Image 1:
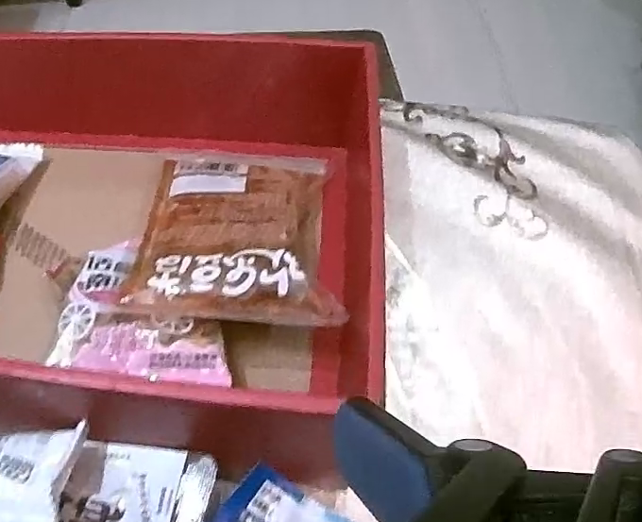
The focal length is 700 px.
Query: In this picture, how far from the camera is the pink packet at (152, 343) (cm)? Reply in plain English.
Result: 25.3 centimeters, roughly.
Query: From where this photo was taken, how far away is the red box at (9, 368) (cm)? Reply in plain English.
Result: Close to 20.3 centimeters.
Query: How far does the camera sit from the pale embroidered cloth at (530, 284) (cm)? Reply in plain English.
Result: Looks like 32.6 centimeters.
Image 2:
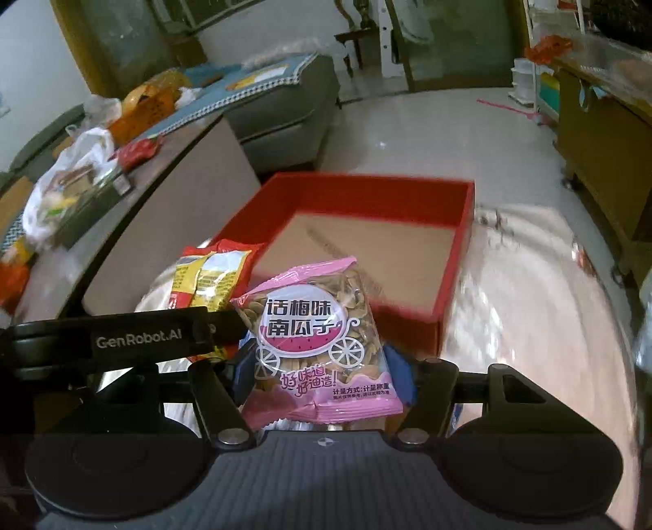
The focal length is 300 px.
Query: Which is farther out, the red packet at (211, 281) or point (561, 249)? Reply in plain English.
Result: Point (561, 249) is farther.
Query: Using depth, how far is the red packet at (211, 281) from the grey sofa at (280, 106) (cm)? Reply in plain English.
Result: About 75.4 centimeters apart.
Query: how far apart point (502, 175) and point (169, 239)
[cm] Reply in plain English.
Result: 92.9 centimeters
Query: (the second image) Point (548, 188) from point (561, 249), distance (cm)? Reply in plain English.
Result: My estimate is 62.9 centimeters.
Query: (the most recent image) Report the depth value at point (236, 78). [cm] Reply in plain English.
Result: 103.2 centimeters or so.
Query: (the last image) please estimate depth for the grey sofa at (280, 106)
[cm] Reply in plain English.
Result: That's 75.9 centimeters.
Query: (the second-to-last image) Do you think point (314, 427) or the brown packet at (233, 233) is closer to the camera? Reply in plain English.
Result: The nearer one is point (314, 427).
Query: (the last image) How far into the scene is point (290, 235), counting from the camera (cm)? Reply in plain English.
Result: About 43.2 centimeters from the camera.
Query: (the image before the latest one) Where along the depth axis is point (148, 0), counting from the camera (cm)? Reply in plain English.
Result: Approximately 93.1 centimeters.
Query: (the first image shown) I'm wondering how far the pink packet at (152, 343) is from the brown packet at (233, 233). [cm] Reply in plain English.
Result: I get 5.8 centimeters.
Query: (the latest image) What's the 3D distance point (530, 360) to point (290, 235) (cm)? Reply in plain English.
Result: 34.3 centimeters
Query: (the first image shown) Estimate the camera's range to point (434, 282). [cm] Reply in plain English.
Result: Roughly 32.3 centimeters from the viewpoint.
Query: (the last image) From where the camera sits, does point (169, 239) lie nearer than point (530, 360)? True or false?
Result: False
